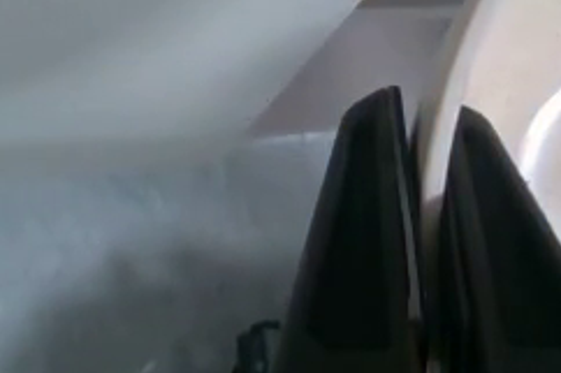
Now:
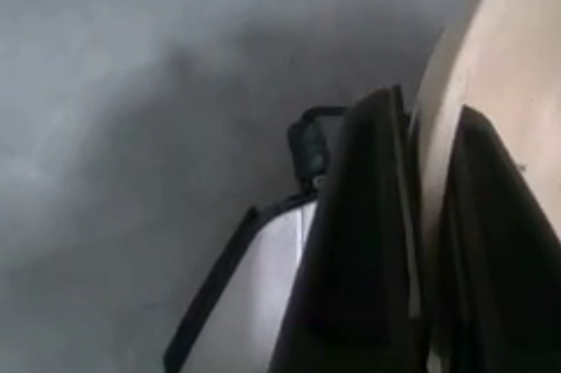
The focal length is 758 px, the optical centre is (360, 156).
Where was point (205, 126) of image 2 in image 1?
[134, 333]
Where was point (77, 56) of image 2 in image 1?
[31, 256]
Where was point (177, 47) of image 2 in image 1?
[122, 258]
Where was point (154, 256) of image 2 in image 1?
out of view
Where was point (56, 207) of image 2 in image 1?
out of view
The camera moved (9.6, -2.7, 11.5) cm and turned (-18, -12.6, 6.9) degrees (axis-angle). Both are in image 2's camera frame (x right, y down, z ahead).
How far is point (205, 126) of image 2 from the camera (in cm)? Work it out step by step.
Same point in image 1: (134, 333)
Lens distortion: small
Without the rotation = (134, 333) rotated by (18, 12.6, -6.9) degrees = (319, 104)
Disparity in x = 319 - 205 = 114 px
Pixels from centre = 319 - 360 = -41 px
Depth = (focal length · move right - pixels from centre · move ahead) / disparity = (758 · 9.6 - (-41) · 11.5) / 114 = (7276.8 - (-471.5)) / 114 = 7748.3 / 114 = 68.0 cm
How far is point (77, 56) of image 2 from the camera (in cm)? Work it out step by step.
Same point in image 1: (31, 256)
Lens distortion: small
Without the rotation = (31, 256) rotated by (18, 12.6, -6.9) degrees = (214, 44)
Disparity in x = 214 - 77 = 137 px
Pixels from centre = 214 - 360 = -146 px
Depth = (focal length · move right - pixels from centre · move ahead) / disparity = (758 · 9.6 - (-146) · 11.5) / 137 = (7276.8 - (-1679)) / 137 = 8955.8 / 137 = 65.4 cm
